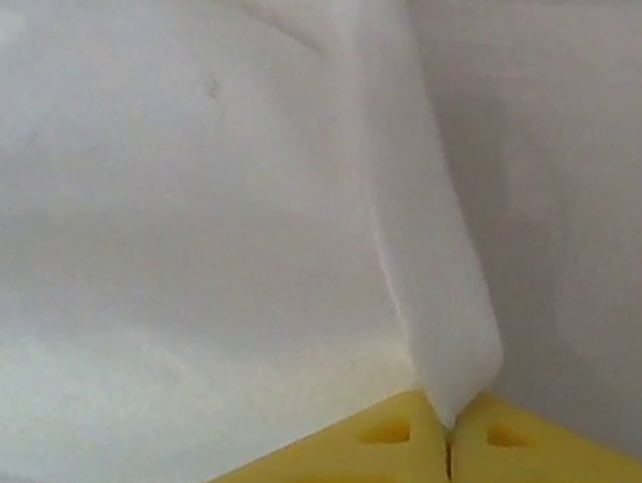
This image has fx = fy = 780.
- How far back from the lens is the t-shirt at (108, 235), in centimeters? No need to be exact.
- Its depth is about 17 cm.
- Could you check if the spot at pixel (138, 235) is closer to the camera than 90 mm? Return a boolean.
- false
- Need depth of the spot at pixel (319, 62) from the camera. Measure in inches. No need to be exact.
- It's 6 in away.
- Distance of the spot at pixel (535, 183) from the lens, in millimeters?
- 169 mm or so.
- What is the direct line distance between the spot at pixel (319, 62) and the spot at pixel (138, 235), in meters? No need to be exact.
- About 0.05 m.
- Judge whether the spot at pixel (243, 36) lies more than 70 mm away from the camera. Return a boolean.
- true
